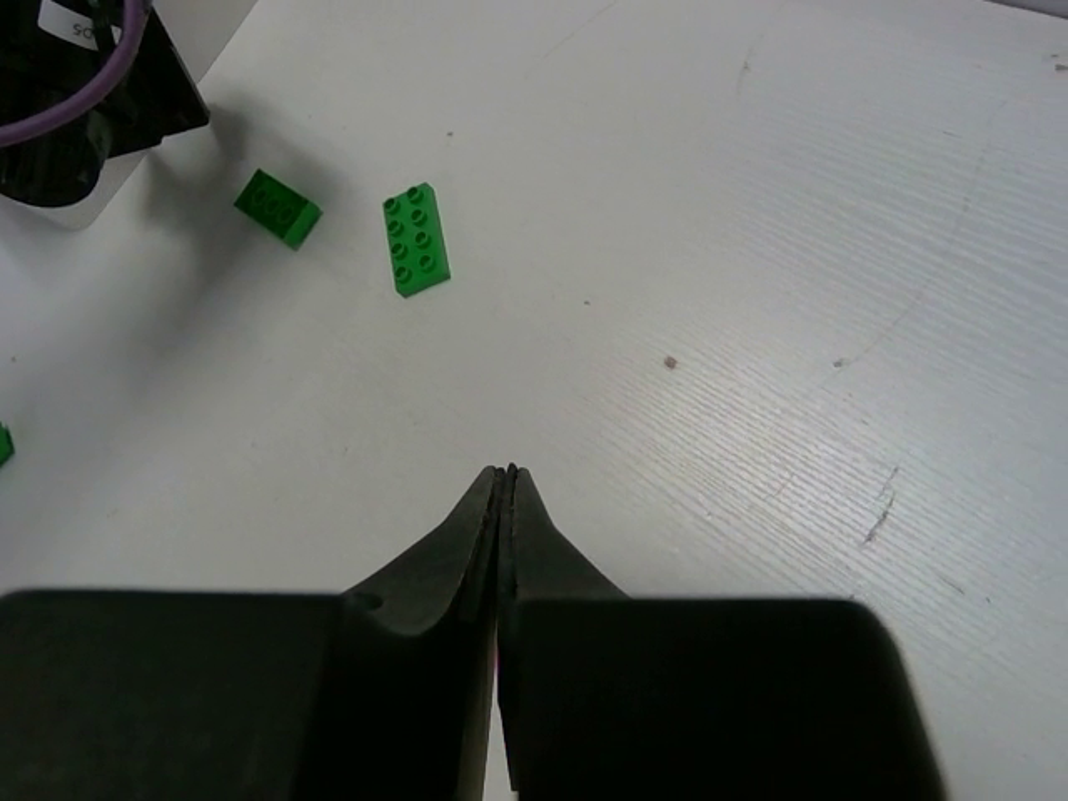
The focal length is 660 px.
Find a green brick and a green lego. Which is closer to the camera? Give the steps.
Green brick: at (5, 433), depth ≈ 49.6 cm
Green lego: at (413, 224), depth ≈ 38.2 cm
Comparison: 38.2 < 49.6
Closer: green lego
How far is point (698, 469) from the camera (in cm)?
29.3
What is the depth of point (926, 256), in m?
0.278
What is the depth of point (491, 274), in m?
0.362
